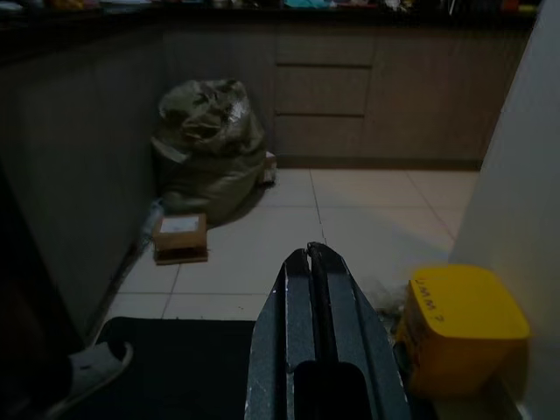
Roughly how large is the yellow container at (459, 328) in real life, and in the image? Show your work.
Physical span ≈ 33.3 cm
Opposite edges: (396, 336), (526, 321)
Span in pixels = √((526 - 396)² + (336 - 321)²) = 131 px
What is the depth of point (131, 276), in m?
1.287
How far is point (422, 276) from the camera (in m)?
0.919
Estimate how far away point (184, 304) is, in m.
1.176
